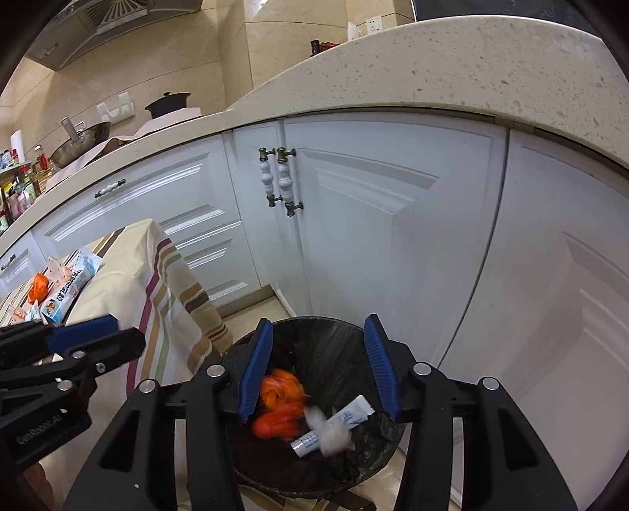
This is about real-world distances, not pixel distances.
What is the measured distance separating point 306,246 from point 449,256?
0.300 metres

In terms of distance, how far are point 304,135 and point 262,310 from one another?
2.656ft

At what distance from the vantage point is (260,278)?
3.164ft

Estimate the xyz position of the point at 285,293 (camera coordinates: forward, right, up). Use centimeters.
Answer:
(78.9, -10.7, -9.6)

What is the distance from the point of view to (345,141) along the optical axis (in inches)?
9.18

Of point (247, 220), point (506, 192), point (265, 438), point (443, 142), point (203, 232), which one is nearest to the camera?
point (506, 192)

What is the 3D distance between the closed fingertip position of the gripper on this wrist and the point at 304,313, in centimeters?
54.7

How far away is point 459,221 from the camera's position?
6.32 inches

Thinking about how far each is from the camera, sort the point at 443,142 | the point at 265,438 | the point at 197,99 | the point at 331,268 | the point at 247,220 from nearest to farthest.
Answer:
1. the point at 443,142
2. the point at 265,438
3. the point at 331,268
4. the point at 247,220
5. the point at 197,99

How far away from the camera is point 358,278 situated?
32.9 cm

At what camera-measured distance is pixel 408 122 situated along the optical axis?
15.6 centimetres

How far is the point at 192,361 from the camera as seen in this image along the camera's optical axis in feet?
1.003

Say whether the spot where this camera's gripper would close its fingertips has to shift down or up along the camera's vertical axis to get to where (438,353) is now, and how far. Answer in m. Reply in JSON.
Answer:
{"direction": "down", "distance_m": 0.063}

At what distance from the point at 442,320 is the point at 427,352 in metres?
0.061

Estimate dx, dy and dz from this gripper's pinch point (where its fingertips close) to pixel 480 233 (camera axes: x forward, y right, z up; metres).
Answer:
(0.017, 0.118, 0.059)

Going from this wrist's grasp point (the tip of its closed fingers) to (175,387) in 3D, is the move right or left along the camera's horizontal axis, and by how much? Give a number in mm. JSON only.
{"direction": "left", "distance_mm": 54}

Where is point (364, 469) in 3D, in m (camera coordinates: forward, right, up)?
(0.191, 0.052, -0.225)

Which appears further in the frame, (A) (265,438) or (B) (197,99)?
(B) (197,99)

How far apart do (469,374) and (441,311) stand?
0.079 m

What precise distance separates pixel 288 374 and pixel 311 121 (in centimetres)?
38.0

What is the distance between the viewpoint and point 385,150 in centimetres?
19.3

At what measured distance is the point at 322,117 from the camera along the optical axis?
0.247 m

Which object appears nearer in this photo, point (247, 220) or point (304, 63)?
point (304, 63)

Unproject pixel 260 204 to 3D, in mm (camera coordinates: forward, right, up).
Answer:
(618, -152, 159)

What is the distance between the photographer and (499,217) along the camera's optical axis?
5.00 inches

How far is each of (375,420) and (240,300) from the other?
2.622 feet

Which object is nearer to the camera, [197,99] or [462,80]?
[462,80]
